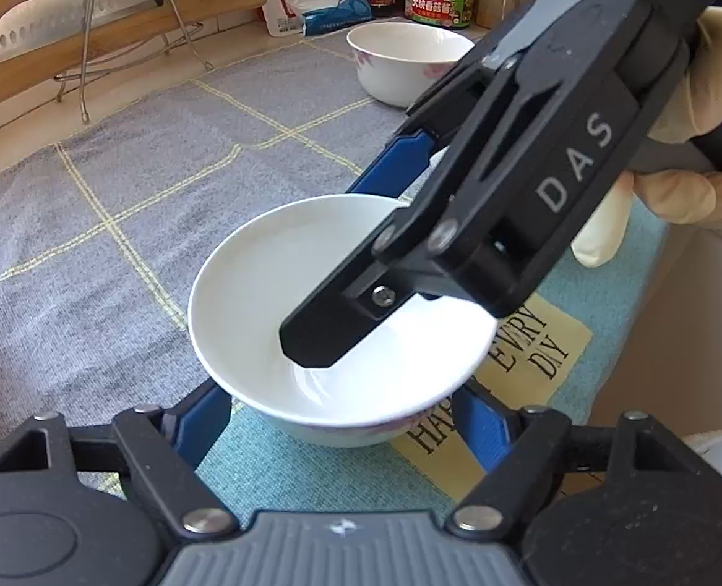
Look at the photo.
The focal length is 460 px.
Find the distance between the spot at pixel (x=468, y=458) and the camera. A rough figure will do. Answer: Depth: 0.18 m.
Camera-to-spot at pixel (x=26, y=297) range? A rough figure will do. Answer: Looks like 0.21 m.
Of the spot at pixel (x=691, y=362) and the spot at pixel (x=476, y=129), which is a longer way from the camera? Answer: the spot at pixel (x=691, y=362)
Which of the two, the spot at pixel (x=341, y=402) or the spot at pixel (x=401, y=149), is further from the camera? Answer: The spot at pixel (x=401, y=149), by depth.
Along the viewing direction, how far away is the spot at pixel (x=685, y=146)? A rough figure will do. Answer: It's roughly 0.12 m from the lens.
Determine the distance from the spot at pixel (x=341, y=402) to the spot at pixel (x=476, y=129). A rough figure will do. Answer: It's about 0.11 m.
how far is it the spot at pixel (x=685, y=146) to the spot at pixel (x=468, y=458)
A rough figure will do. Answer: 0.14 m
